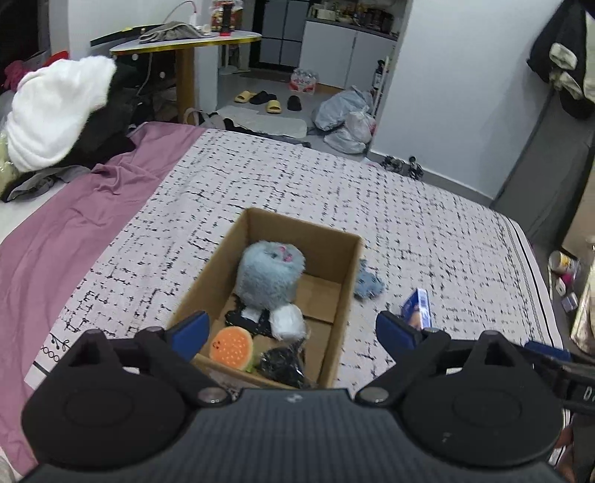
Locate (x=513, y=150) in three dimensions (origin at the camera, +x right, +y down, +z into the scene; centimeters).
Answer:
(131.8, -58.5, 118.8)

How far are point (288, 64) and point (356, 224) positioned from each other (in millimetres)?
3031

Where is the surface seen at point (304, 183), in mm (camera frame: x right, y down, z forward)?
(22, -135, 567)

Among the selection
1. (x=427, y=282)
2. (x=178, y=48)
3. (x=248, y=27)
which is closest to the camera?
(x=427, y=282)

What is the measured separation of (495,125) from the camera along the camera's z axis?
1.141 m

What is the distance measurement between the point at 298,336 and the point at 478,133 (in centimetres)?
158.5

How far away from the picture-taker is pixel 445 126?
1.273 meters

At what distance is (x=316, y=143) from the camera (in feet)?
5.280

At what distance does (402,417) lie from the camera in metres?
0.050

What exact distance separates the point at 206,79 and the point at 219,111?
308 millimetres

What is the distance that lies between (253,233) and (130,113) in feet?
1.835

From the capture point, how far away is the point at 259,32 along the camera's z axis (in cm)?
246.0

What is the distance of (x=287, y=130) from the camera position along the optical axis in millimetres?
1669

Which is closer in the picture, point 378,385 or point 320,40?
point 378,385

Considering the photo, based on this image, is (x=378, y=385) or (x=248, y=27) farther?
(x=248, y=27)

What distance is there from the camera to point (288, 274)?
300 mm

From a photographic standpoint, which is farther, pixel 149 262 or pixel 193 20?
pixel 193 20

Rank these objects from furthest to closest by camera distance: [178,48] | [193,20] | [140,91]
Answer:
[140,91] → [193,20] → [178,48]

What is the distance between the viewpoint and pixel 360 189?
578 mm

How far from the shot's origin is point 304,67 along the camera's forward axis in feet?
7.429

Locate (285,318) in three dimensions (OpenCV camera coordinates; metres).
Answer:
(-0.010, 0.080, 0.307)

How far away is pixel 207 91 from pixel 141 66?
64.5 cm

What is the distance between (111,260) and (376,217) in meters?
0.487
